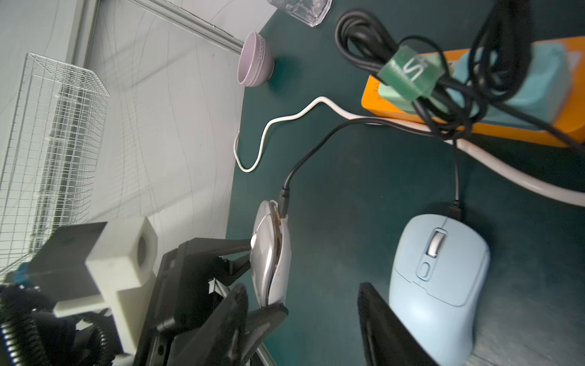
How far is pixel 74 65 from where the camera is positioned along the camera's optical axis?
466 millimetres

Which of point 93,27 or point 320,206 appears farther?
point 93,27

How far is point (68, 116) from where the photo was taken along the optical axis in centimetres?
47.2

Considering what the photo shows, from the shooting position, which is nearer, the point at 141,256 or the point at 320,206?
the point at 141,256

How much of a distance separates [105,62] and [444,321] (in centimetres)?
79.9

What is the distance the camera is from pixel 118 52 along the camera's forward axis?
538 millimetres

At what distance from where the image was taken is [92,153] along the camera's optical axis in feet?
1.668

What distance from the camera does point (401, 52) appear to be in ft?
0.298

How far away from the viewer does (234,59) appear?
70.6 centimetres

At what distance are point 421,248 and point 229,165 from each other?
636 millimetres

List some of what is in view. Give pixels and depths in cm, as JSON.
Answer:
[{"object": "silver mouse", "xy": [270, 252], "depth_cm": 14.8}, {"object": "light blue mouse", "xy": [436, 279], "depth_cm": 15.1}]

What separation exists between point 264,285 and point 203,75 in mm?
687

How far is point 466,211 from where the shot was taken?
6.65 inches

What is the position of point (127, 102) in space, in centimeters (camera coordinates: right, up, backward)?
(-45.9, 19.1, -55.0)

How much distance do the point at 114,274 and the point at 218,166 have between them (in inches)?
23.30

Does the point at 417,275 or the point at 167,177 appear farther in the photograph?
the point at 167,177

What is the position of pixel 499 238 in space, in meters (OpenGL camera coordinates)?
(0.148, -0.041, -0.151)

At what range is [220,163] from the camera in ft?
2.235
